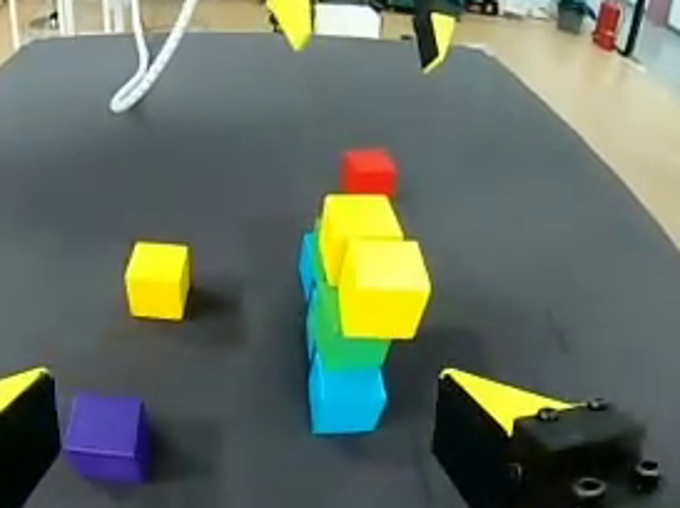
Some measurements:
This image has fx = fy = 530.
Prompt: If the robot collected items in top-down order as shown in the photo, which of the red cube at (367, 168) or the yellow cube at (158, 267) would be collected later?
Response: The yellow cube.

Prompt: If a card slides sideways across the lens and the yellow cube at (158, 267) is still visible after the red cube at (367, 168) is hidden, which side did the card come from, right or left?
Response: Right.

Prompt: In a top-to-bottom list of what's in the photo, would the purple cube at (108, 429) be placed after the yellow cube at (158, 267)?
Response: Yes.

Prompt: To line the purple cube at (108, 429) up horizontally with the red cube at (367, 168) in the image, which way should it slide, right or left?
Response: Right.

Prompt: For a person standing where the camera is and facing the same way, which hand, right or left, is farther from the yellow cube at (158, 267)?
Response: Right.

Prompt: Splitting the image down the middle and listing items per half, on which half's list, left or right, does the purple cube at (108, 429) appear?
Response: Left.

